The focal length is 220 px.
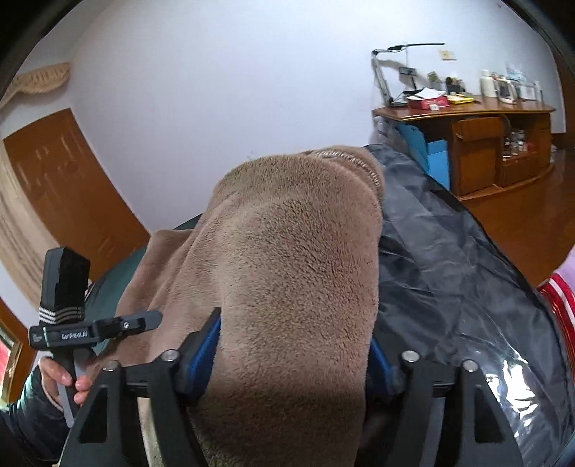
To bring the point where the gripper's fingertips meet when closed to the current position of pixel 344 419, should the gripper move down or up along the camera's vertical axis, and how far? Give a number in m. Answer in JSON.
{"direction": "down", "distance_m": 0.023}

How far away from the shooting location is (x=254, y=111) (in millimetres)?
1232

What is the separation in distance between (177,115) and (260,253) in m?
1.671

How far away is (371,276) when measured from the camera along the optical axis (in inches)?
3.45

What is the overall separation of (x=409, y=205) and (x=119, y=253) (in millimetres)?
2035

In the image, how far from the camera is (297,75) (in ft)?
3.530

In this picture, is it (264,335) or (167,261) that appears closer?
(264,335)

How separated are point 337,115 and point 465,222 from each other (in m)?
1.385

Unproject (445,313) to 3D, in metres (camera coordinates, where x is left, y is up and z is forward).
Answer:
(-0.119, -0.047, 0.136)

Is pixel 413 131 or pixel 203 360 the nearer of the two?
pixel 203 360

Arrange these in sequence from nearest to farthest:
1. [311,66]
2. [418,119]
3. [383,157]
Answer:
[383,157]
[418,119]
[311,66]

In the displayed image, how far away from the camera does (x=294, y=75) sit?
1074 mm

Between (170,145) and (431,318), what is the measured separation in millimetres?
1788

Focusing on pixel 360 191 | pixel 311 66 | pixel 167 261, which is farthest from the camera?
pixel 311 66

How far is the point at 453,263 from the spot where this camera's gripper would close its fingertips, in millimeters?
150

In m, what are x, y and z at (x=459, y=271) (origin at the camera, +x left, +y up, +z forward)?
(-0.146, -0.017, 0.152)

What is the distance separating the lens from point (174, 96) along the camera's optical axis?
1.106m

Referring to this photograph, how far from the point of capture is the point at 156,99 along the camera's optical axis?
1.094 m

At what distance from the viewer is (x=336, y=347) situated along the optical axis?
0.233 feet

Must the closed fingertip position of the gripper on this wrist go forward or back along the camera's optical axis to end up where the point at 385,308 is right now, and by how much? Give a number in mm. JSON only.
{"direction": "forward", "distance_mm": 37}

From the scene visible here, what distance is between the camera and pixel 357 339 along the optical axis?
74 mm

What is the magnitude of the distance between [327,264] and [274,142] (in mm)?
1501

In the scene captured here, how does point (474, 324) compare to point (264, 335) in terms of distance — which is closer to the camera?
point (264, 335)

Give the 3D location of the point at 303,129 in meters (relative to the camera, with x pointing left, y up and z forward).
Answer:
(-0.085, 0.814, 1.322)

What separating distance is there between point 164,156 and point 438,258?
181.5cm

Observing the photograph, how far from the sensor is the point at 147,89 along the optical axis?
1.031 m

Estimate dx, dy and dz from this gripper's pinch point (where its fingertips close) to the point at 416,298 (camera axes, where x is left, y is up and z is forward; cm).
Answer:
(-10.1, -0.2, 2.9)
